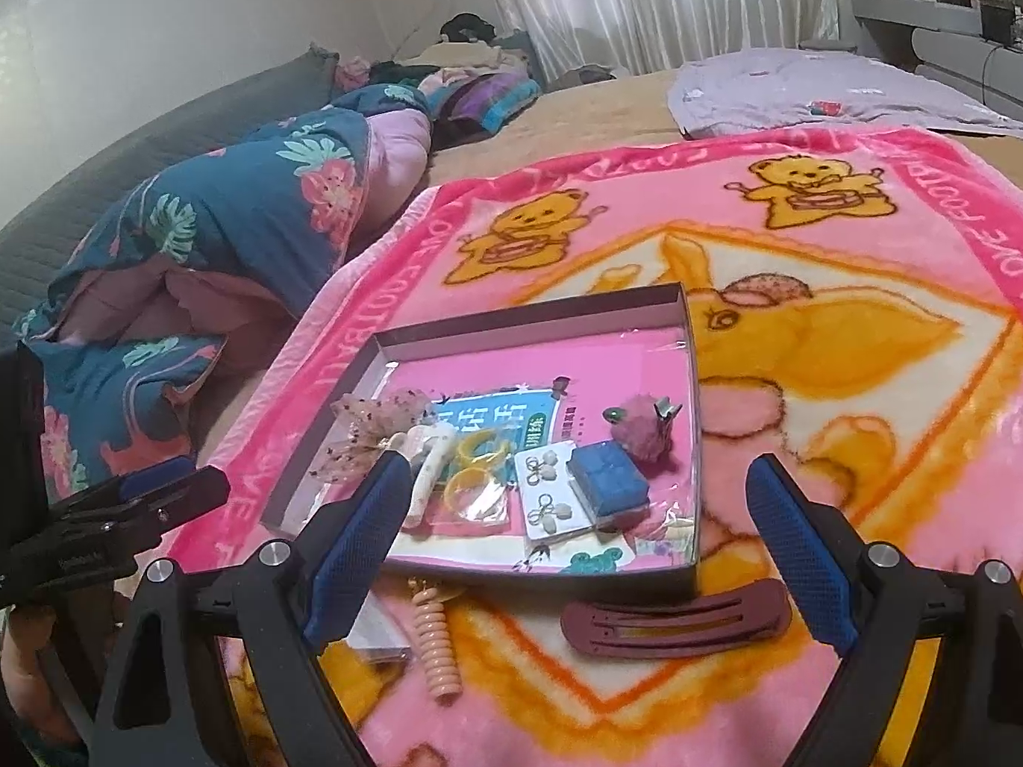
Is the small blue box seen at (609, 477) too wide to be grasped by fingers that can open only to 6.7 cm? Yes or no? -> no
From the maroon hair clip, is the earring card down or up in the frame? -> up
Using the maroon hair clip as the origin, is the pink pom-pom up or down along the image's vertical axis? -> up
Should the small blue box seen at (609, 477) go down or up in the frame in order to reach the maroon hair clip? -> down
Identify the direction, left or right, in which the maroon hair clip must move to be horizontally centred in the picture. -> left
